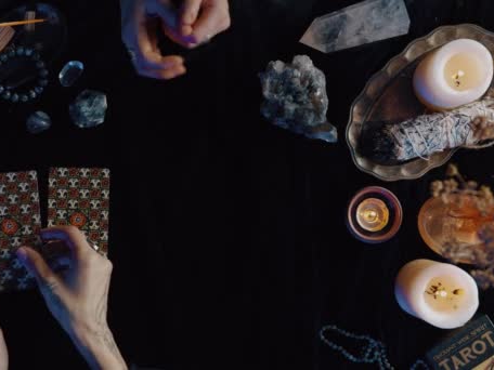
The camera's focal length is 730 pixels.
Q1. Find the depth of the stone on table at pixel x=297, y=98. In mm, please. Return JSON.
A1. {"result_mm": 773}

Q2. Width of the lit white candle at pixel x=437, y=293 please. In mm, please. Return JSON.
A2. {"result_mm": 64}

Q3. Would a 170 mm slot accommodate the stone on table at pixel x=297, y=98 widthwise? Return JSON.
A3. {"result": true}

